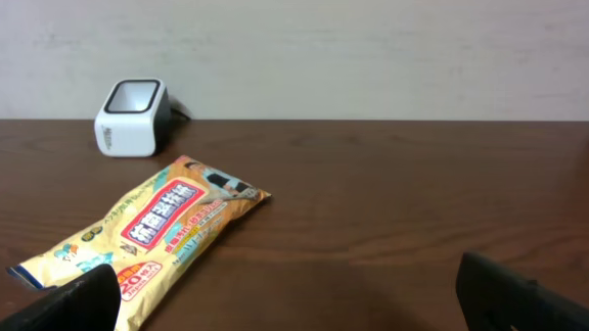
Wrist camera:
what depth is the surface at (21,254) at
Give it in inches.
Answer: Approximately 12.5 in.
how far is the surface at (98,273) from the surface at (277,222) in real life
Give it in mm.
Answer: Approximately 287 mm.
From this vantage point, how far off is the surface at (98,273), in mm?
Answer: Approximately 84 mm.
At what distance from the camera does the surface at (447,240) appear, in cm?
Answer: Approximately 34.6 cm.
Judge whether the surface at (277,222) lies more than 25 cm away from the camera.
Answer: Yes.
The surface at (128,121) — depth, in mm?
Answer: Approximately 455 mm.
